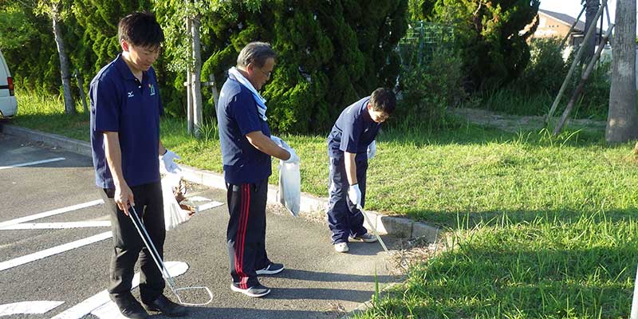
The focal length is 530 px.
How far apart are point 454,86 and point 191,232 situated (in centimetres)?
600

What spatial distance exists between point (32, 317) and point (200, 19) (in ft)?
17.7

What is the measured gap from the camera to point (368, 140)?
4301 millimetres

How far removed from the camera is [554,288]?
326 cm

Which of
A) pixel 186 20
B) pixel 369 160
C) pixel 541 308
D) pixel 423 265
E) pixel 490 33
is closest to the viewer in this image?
pixel 541 308

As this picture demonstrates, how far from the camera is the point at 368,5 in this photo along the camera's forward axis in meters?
8.34

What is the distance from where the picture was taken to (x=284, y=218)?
530cm

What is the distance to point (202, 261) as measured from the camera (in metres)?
4.26

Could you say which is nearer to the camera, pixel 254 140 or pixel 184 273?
pixel 254 140

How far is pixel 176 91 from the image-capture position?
940 centimetres

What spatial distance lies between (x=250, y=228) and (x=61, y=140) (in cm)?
658

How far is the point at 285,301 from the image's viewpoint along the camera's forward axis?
3619 mm

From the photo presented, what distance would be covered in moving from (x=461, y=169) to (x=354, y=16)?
3462 millimetres

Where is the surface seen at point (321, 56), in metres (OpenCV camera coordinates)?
(0.04, -1.58, 8.05)

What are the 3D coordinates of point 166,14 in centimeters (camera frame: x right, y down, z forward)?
(-242, -229, 831)

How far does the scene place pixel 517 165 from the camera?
20.3ft

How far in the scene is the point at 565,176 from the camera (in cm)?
555

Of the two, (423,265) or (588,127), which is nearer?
(423,265)

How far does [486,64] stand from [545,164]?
19.3 ft

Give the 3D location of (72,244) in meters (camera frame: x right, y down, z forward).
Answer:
(-2.17, 0.75, 4.63)

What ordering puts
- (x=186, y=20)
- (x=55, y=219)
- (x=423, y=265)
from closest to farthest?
(x=423, y=265) < (x=55, y=219) < (x=186, y=20)

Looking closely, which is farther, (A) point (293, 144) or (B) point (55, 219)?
(A) point (293, 144)

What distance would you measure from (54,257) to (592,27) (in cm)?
811
